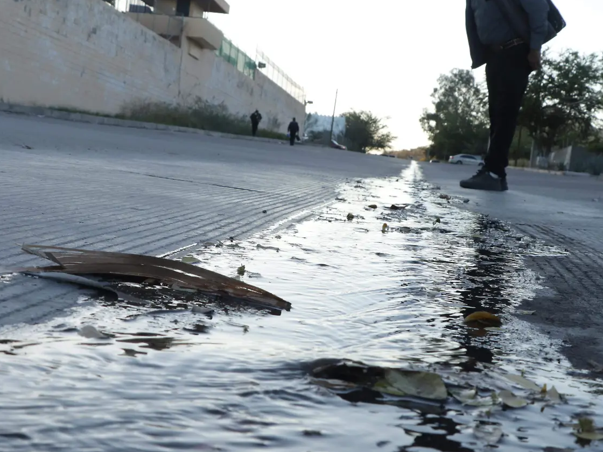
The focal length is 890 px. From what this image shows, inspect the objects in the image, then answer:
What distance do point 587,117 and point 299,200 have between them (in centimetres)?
6104

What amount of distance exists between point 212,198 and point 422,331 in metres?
3.26

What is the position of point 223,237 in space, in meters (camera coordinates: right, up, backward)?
(-0.31, -0.04, -3.54)

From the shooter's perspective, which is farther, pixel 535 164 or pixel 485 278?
pixel 535 164

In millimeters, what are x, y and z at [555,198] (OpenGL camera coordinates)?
(2536, 271, -8775)

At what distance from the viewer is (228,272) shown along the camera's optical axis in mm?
2692

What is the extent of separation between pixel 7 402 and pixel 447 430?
26.2 inches

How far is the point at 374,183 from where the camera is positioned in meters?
10.4

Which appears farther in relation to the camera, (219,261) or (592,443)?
(219,261)

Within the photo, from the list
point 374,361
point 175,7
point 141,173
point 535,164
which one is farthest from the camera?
point 535,164

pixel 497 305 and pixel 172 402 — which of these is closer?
pixel 172 402

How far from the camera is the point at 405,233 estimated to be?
14.4 feet

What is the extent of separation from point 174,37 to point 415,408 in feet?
156

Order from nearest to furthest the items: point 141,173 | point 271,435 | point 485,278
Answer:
point 271,435
point 485,278
point 141,173

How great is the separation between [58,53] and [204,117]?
496 inches

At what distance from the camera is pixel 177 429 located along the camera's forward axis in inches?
50.0

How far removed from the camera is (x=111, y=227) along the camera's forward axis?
11.0ft

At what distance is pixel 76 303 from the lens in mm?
2054

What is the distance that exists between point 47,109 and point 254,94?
38.5 metres

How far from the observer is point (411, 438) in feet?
4.35

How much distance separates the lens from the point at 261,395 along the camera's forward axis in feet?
4.82

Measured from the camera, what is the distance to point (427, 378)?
1588mm

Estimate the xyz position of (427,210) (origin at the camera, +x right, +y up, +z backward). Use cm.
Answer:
(86, 10, -601)
